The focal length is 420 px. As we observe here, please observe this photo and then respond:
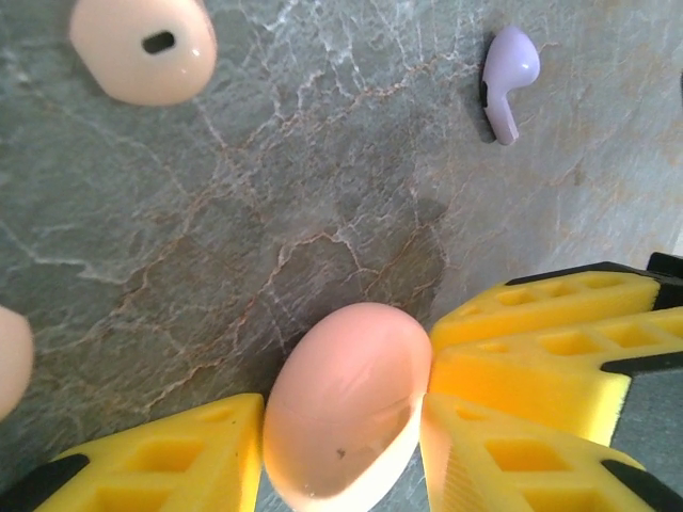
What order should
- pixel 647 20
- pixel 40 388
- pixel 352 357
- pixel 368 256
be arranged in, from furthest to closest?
pixel 647 20 → pixel 368 256 → pixel 352 357 → pixel 40 388

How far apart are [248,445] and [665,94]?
30.6cm

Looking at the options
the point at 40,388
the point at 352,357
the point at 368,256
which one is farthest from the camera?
the point at 368,256

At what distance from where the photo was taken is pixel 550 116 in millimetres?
152

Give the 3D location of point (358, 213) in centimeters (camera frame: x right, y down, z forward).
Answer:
(0.5, -1.0, 9.7)

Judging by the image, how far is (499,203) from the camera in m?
0.144

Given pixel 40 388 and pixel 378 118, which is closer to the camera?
pixel 40 388

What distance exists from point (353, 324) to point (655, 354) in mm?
58

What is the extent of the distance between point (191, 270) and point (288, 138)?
30 mm

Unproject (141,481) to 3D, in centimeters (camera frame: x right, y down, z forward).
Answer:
(-2.7, 3.1, 5.7)

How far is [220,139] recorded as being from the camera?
69 millimetres

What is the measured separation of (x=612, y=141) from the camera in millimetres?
208

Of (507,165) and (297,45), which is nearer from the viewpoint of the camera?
(297,45)

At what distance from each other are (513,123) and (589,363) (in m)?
0.073

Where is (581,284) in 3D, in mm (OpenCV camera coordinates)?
(71, 8, 122)

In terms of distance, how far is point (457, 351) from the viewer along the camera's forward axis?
99mm

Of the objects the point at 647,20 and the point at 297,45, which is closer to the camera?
the point at 297,45

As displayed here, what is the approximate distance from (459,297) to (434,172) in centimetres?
5.0

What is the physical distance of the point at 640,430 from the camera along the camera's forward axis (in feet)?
0.252

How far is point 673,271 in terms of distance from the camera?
0.131 meters

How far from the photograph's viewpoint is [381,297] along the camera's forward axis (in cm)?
11.3

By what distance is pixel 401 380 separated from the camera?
0.298 ft
